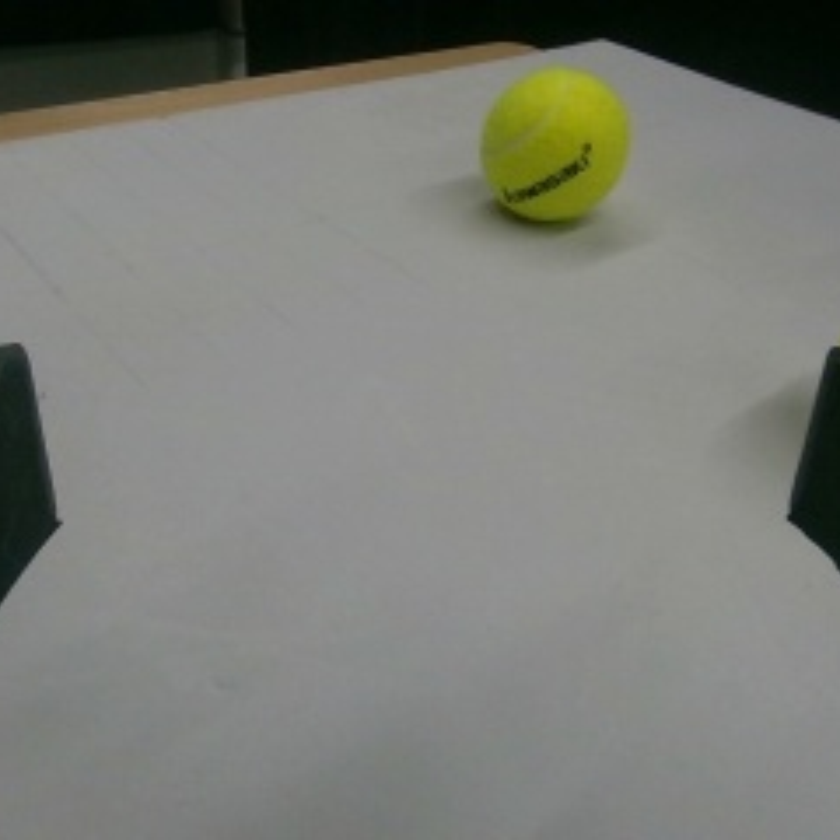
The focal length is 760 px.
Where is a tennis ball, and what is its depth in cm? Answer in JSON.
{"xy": [554, 131], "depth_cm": 32.0}
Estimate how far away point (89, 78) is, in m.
1.58
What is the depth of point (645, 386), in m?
0.27
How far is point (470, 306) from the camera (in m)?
0.30
